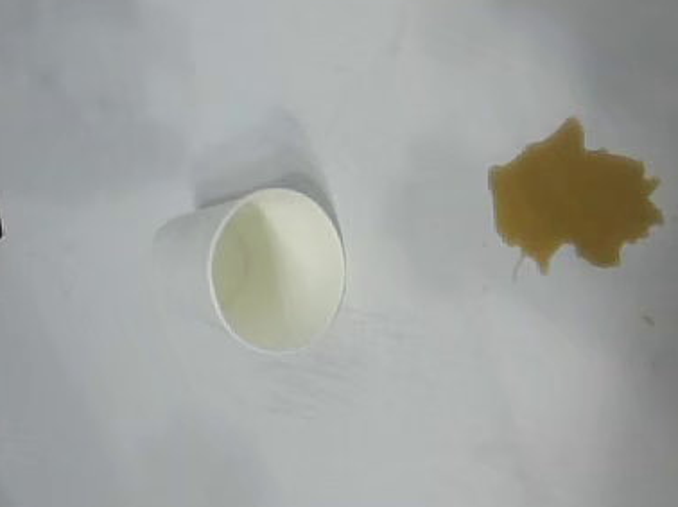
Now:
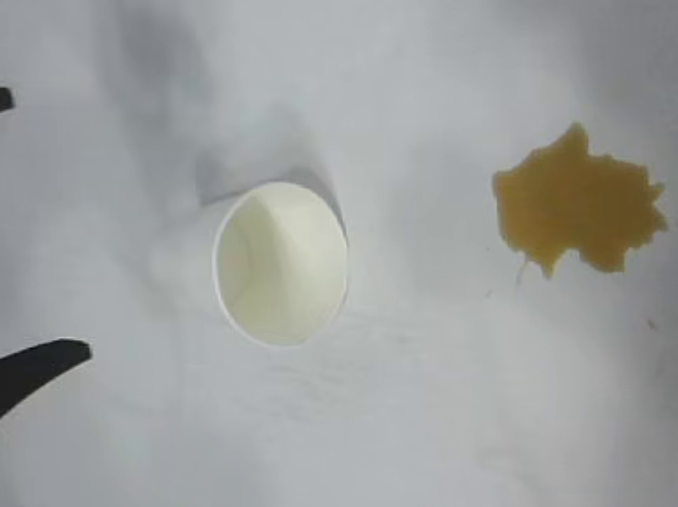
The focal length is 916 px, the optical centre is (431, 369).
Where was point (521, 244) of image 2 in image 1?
[516, 239]
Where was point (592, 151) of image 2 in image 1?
[588, 145]
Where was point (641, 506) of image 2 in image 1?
[637, 502]
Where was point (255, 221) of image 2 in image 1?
[251, 226]
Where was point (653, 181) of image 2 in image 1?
[649, 176]
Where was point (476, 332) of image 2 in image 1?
[471, 328]
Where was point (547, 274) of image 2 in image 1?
[543, 270]
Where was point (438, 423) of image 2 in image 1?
[434, 420]
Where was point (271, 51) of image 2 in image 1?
[265, 46]
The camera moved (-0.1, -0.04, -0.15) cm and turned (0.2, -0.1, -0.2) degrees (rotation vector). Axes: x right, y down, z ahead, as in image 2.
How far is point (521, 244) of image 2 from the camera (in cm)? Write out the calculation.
Match in image 1: (516, 239)
Lens distortion: small
Corrected for the turn = (516, 239) rotated by (-0.2, 0.1, 0.2) degrees = (518, 243)
Shift in x = 518 - 521 = -3 px, too small to triangulate
Depth by eye: about 34.9 cm
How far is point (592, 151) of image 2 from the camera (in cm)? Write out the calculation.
Match in image 1: (588, 145)
Lens distortion: small
Corrected for the turn = (588, 145) rotated by (-0.2, 0.1, 0.2) degrees = (590, 149)
Shift in x = 590 - 592 = -2 px, too small to triangulate
Depth by eye: about 32.3 cm
